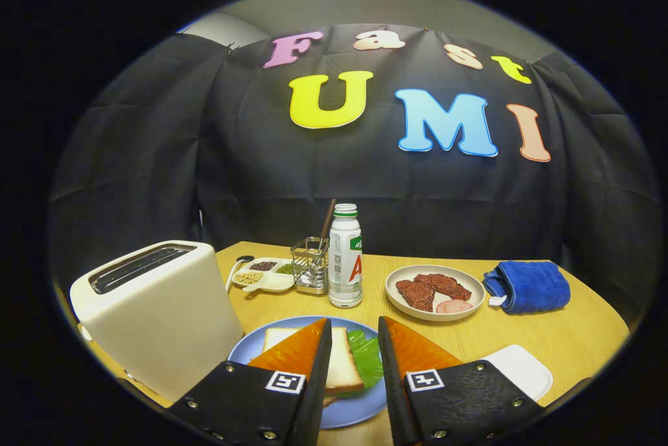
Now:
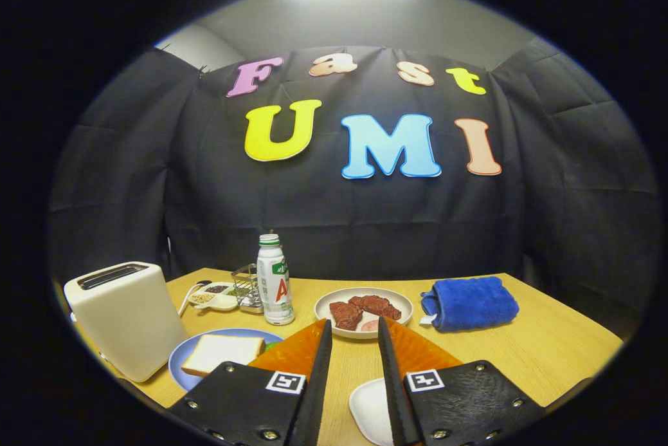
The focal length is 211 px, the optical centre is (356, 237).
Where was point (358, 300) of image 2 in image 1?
[425, 279]
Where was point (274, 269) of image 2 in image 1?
[352, 245]
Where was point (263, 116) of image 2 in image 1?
[309, 85]
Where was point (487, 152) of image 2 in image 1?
[537, 139]
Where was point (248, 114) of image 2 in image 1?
[291, 83]
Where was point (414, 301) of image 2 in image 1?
[480, 281]
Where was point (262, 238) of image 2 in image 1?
[338, 208]
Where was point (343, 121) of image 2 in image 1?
[397, 93]
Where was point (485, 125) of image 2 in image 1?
[534, 113]
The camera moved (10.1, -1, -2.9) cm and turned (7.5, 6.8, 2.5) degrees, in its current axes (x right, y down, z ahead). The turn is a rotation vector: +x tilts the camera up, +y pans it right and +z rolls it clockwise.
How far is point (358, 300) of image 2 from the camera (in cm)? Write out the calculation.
Same point in image 1: (425, 279)
Lens distortion: too large to triangulate
Estimated depth ≈ 45.9 cm
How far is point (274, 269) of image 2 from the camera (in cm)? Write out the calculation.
Same point in image 1: (352, 245)
Lens distortion: too large to triangulate
Estimated depth ≈ 35.2 cm
